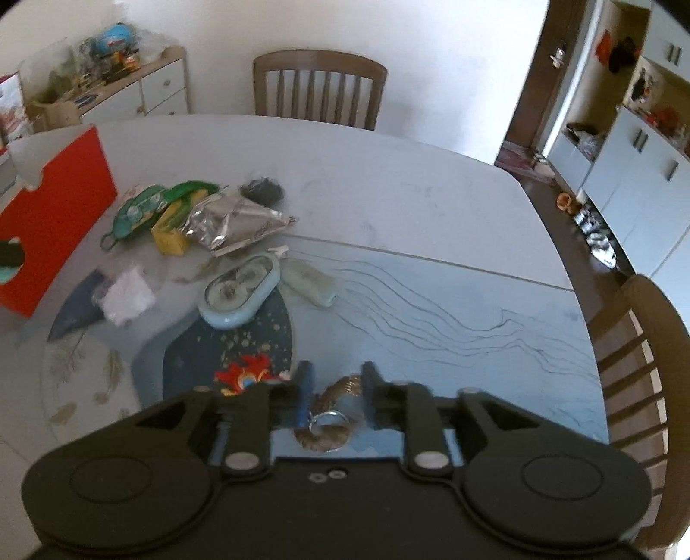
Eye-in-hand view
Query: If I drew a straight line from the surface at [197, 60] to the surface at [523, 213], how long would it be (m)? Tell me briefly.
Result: Straight line: 1.207m.
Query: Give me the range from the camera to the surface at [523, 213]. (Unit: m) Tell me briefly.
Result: Roughly 0.394m.
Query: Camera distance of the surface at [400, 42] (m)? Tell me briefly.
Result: Close to 0.817m.
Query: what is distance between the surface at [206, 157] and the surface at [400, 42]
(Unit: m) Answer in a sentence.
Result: It's about 0.874m.
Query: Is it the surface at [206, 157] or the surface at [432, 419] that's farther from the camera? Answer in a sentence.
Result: The more distant is the surface at [206, 157].
